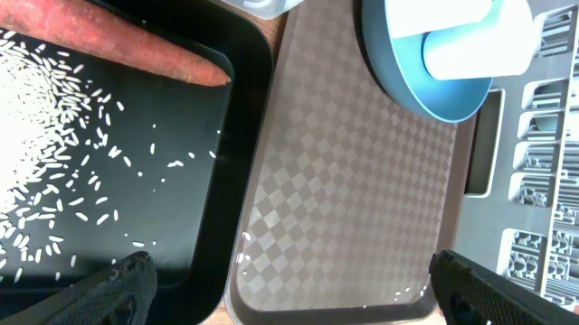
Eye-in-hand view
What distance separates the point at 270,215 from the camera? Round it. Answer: 23 cm.
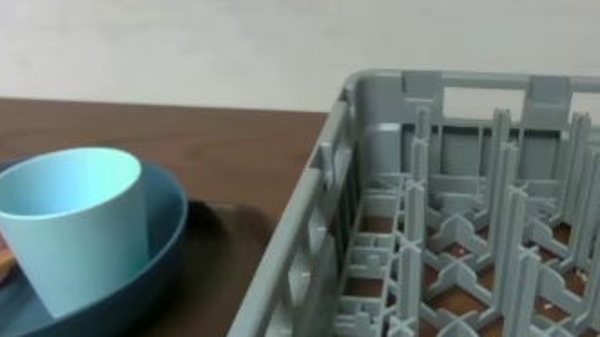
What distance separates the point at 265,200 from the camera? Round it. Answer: 49 cm.
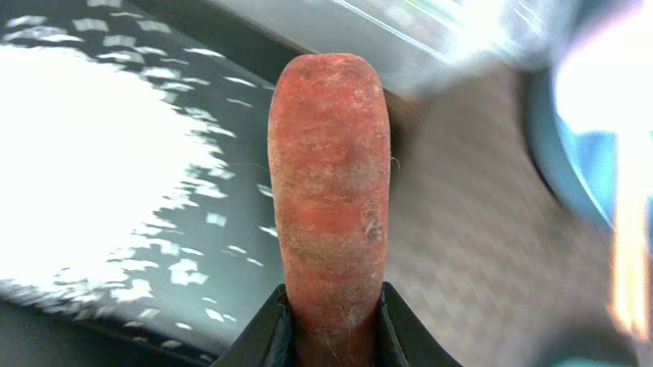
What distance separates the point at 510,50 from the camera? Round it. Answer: 25 cm.
